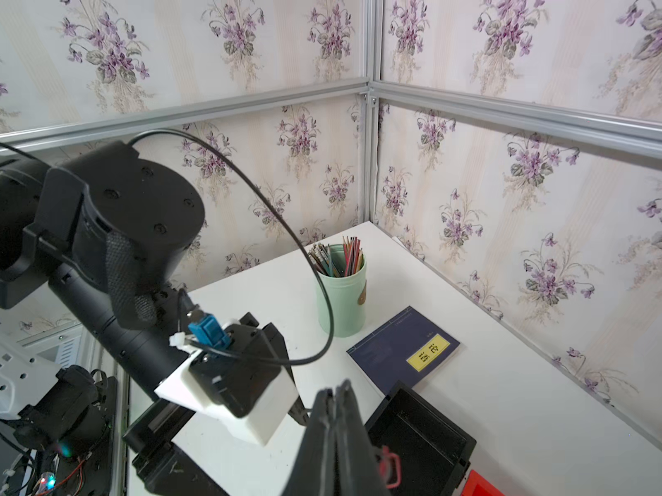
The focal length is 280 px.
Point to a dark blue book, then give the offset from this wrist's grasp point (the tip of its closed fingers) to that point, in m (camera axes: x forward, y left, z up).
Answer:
(401, 347), offset (0.458, -0.139, -0.134)

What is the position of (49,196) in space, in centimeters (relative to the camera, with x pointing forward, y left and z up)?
(14.9, 15.2, 2.6)

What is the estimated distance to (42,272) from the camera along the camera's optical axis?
176mm

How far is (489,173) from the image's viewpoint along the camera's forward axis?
56.8 cm

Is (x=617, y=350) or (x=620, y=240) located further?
(x=617, y=350)

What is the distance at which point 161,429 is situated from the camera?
170 mm

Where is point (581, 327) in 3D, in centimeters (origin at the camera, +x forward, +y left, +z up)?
(49.4, -44.0, -13.0)

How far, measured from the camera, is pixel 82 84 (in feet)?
1.599

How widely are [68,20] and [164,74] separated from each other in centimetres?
14.0

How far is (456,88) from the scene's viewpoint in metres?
0.568

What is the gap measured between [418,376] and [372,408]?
0.100 m

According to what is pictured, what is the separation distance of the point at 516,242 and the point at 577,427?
0.978 feet

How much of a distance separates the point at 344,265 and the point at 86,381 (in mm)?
457

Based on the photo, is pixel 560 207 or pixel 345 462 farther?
pixel 560 207

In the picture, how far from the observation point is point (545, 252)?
0.515 m

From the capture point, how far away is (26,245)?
0.534ft

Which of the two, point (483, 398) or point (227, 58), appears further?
point (227, 58)

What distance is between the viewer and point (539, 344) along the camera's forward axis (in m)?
0.564
